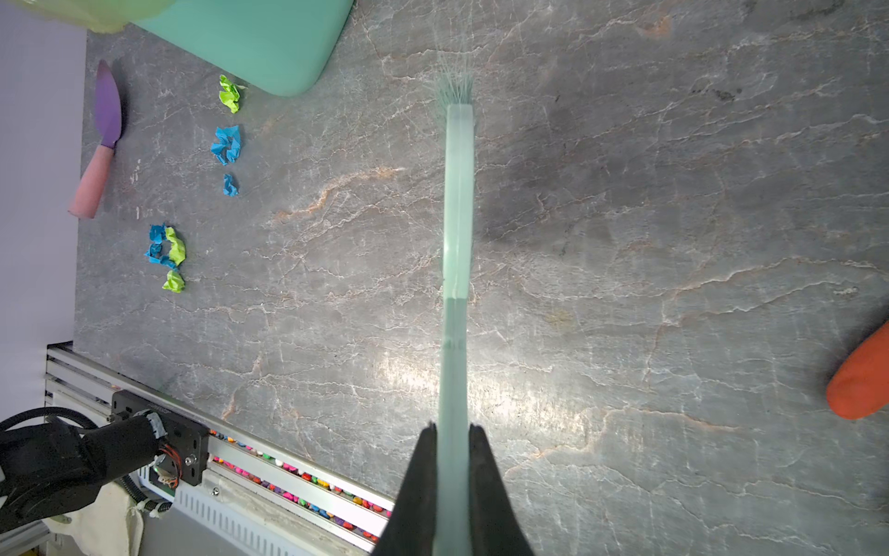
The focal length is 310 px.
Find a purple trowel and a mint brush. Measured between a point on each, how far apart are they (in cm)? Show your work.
Purple trowel: pixel (88, 195), depth: about 44.8 cm
Mint brush: pixel (455, 85), depth: about 28.0 cm
Difference in the image plane: about 52.9 cm
Depth difference = 44.8 - 28.0 = 16.8 cm
Total distance = sqrt(difference in the image plane^2 + depth difference^2) = sqrt(52.9^2 + 16.8^2) = 55.5 cm
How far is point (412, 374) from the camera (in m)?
0.30
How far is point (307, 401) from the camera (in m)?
0.34
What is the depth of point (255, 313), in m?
0.37
